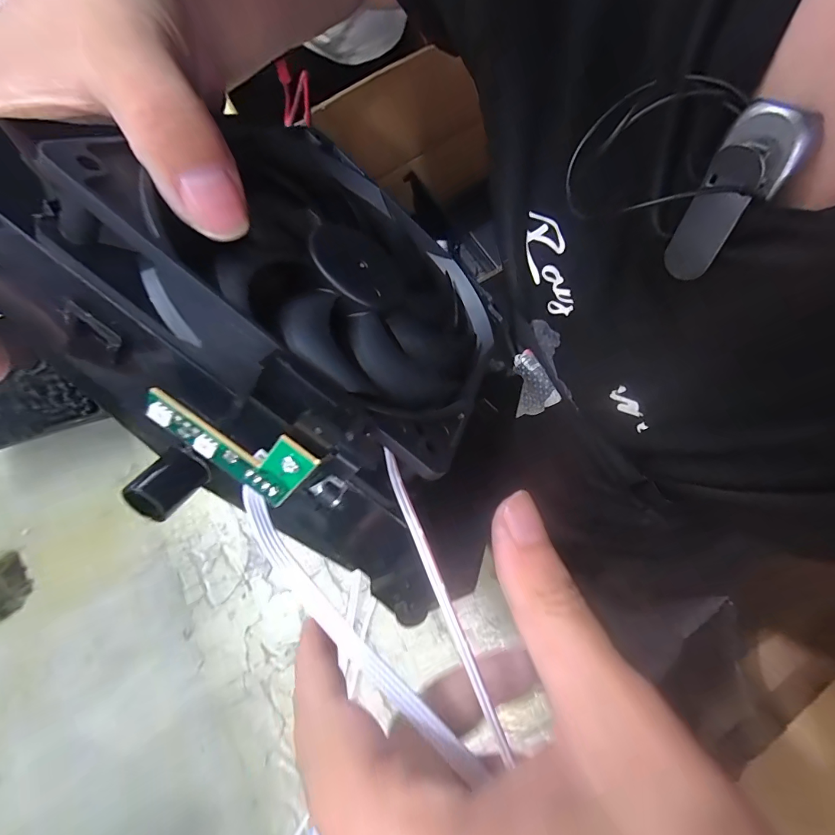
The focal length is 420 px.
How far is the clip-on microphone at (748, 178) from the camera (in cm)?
14.3
